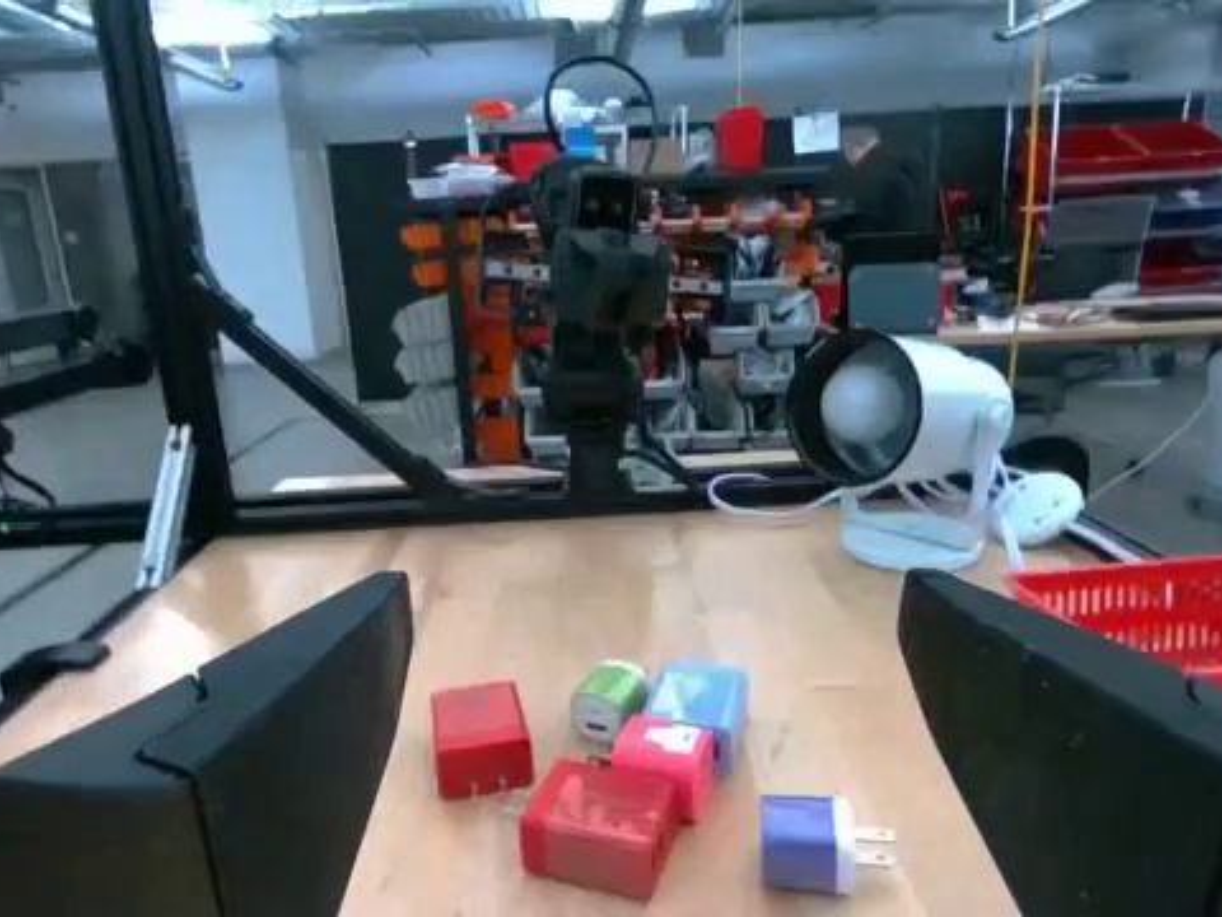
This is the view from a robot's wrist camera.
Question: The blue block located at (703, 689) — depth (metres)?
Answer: About 0.409 m from the camera.

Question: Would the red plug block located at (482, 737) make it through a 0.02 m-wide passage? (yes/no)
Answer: no

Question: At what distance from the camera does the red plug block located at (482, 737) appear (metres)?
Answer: Estimated at 0.384 m.

